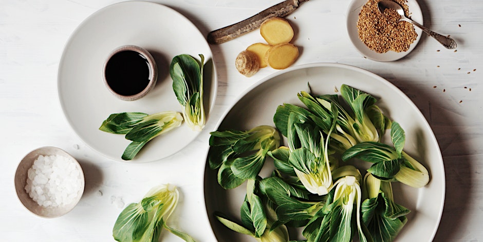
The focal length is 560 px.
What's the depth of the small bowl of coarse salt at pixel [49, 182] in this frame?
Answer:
From the lens, the small bowl of coarse salt at pixel [49, 182] is about 82.2 centimetres away.
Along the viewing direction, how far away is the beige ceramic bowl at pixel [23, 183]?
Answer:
The camera sees the beige ceramic bowl at pixel [23, 183] at a depth of 81.8 centimetres.
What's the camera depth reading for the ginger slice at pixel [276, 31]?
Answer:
Along the camera's viewing axis, the ginger slice at pixel [276, 31] is 78.6 centimetres out.
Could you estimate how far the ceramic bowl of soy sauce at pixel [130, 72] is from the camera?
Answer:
From the lens, the ceramic bowl of soy sauce at pixel [130, 72] is about 77.0 centimetres away.
